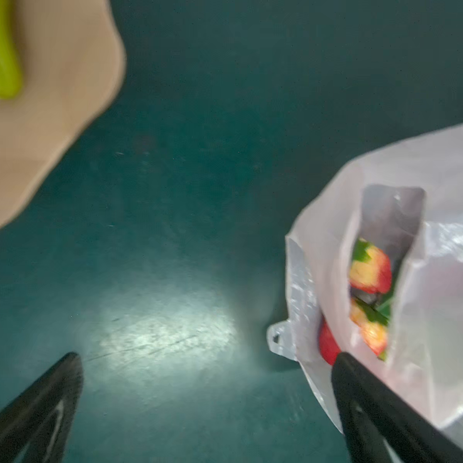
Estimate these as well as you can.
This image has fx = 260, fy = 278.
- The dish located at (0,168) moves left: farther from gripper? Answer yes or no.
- yes
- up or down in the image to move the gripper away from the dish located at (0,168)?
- down
